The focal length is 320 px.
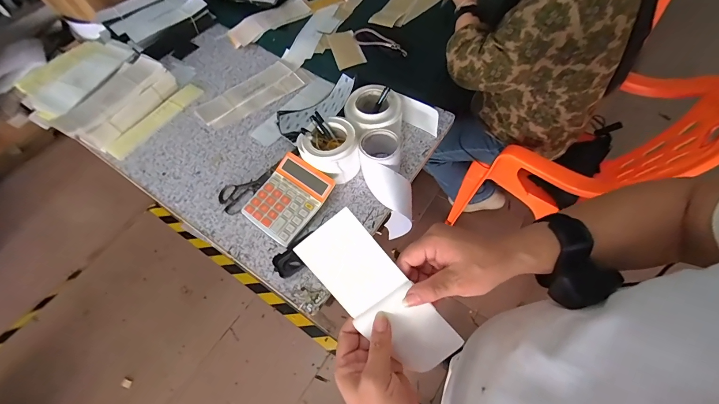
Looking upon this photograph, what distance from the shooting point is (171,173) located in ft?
2.576

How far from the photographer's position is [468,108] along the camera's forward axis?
102.6 centimetres

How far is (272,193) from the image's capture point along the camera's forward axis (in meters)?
0.709

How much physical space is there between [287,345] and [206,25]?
117.8 centimetres

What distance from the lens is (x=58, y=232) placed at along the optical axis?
1482 millimetres

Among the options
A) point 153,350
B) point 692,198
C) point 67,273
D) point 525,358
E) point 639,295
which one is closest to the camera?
point 639,295

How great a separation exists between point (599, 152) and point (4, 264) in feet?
8.206

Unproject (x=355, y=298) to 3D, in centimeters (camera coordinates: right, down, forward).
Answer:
(-0.5, 10.6, 35.2)

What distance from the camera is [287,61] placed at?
3.126ft

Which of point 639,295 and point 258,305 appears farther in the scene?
point 258,305

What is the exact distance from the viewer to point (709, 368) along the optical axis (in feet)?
0.576

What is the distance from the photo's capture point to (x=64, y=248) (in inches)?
57.35

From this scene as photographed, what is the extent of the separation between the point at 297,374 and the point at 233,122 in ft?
3.050

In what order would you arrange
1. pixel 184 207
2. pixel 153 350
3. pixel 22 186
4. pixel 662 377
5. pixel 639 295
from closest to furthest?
1. pixel 662 377
2. pixel 639 295
3. pixel 184 207
4. pixel 153 350
5. pixel 22 186

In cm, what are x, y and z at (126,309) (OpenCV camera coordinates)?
(-95.5, 43.9, 132.0)

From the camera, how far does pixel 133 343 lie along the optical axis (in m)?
1.263

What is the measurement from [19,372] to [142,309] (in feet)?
1.453

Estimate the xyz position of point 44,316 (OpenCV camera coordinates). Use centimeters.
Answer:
(-129.1, 47.2, 132.5)

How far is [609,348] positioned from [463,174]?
3.436 ft

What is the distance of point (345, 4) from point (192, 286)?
1228 millimetres

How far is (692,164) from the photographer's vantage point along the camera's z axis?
74.7 cm

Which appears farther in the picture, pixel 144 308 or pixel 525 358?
pixel 144 308
